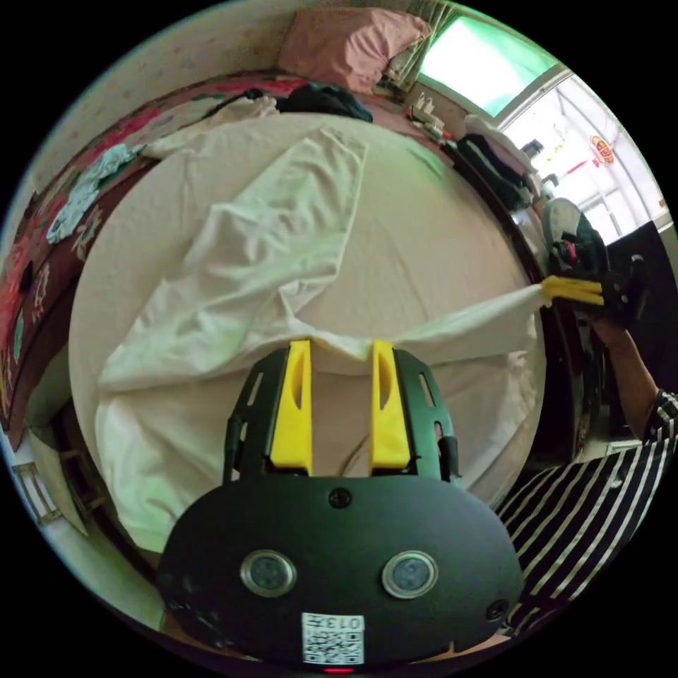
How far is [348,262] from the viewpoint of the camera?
20.5cm

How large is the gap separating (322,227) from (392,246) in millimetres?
90

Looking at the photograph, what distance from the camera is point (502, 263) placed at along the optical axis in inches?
12.41

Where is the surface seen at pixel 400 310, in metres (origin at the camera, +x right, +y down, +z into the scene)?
(0.065, -0.036, 0.212)

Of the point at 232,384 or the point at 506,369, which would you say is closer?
the point at 232,384

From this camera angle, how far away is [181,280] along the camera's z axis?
0.151 meters

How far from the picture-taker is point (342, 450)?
0.166m

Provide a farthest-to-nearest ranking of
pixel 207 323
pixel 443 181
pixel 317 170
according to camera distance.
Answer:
1. pixel 443 181
2. pixel 317 170
3. pixel 207 323

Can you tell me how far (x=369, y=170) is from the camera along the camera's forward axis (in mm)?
250

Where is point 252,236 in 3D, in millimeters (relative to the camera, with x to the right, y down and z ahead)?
(-85, -102, 164)

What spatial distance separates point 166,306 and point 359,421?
21.3 cm

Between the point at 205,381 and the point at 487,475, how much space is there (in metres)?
0.398

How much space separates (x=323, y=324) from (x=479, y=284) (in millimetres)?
268

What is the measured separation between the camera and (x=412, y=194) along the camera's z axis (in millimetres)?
266

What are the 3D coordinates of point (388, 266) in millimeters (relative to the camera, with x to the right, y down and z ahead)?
(56, -90, 220)

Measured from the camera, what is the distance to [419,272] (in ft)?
0.760

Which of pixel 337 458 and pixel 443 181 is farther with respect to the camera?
pixel 443 181

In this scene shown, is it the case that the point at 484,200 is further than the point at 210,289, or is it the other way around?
the point at 484,200

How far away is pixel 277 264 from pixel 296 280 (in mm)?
26

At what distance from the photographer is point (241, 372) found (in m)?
0.159

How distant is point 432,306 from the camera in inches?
8.90

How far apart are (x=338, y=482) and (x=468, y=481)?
0.949 ft

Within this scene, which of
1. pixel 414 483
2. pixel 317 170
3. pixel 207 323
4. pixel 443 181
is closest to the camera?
pixel 414 483
